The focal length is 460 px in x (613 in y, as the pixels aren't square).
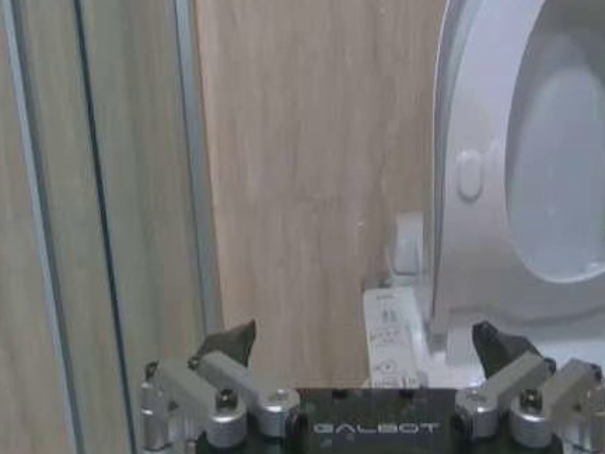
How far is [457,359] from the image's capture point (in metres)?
0.639

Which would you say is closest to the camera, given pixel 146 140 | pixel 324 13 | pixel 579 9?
pixel 579 9

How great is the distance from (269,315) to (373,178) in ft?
1.031

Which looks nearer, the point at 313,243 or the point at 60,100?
the point at 60,100

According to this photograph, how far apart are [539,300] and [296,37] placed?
59.0 centimetres

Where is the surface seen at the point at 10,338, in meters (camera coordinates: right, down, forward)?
(-0.629, 0.178, 1.052)

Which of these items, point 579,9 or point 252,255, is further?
point 252,255

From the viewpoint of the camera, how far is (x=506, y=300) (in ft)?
2.037

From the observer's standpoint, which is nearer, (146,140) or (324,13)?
(146,140)

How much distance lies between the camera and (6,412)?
1084 millimetres

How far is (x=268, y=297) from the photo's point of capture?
99.4 cm

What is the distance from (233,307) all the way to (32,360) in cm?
45.1

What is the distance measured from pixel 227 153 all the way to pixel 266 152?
0.265ft

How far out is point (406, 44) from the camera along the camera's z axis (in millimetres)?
911

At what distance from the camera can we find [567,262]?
64.0cm

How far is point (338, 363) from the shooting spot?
1.021 m

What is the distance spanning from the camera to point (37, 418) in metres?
1.082

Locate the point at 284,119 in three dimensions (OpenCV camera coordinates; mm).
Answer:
(-36, -168, 940)

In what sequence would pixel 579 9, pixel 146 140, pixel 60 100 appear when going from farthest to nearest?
pixel 146 140, pixel 579 9, pixel 60 100

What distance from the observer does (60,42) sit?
49.3 centimetres

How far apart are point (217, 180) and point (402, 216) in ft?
1.268

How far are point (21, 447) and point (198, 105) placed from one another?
2.447 feet

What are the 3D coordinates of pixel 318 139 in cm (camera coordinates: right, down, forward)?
(3.3, -13.9, 94.4)
